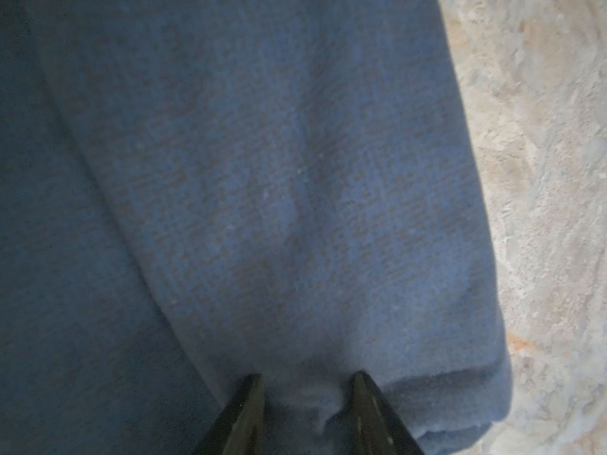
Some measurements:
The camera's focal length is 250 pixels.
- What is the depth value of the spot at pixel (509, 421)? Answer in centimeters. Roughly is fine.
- ~13 centimeters.
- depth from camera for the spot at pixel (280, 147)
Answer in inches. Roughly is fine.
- ~3 inches.
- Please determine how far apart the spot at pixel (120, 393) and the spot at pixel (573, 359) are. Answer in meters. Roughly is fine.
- ~0.22 meters.
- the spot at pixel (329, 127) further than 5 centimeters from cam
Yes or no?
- Yes.
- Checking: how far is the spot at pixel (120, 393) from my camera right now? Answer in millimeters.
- ~84 millimeters.
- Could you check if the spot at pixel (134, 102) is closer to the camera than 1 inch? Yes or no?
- No.
